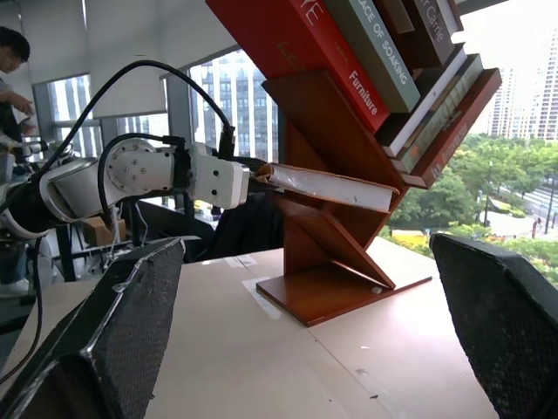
The book near x=331, y=185 has a depth from the camera of 0.427 meters.
Seen from the camera, the point at x=508, y=280 lies at a depth of 0.068 meters.
Measured from the camera, the point at x=411, y=25 is 0.402 meters away.
The z-distance from the camera to the point at x=509, y=285 is 0.068 meters.
Measured from the camera, the point at x=170, y=266 is 0.090 meters away.
